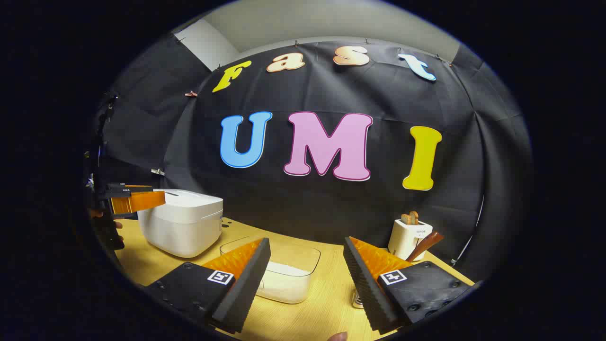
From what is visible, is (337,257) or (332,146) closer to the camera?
(337,257)

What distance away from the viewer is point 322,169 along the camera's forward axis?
61.8cm

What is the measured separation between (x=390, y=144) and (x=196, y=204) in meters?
0.713

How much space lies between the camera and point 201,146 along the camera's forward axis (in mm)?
737

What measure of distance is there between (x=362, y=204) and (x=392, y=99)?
56.8 cm

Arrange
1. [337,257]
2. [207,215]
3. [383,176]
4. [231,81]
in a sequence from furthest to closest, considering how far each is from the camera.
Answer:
[231,81], [383,176], [337,257], [207,215]

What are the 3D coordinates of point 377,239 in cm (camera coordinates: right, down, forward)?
(32.4, 33.3, 57.8)

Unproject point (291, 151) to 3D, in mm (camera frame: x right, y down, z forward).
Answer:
(-61, -114, 643)

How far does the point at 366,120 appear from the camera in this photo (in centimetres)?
57.8

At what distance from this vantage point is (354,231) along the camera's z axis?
1.989 feet

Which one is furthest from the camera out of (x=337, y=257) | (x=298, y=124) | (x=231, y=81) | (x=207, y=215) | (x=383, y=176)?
(x=231, y=81)

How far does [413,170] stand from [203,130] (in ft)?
3.676

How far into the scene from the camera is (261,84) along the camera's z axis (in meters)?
0.694

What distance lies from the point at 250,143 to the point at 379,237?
78.0 cm

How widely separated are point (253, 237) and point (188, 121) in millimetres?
946

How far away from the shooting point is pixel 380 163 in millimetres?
566

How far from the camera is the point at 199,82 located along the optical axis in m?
0.749

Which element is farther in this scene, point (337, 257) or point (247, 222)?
point (247, 222)

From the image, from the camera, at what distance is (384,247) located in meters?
0.566

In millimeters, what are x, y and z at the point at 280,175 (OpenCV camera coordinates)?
(-113, 7, 662)

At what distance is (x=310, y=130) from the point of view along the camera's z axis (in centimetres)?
62.4

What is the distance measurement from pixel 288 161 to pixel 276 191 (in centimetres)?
16.6

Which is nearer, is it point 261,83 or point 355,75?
point 355,75
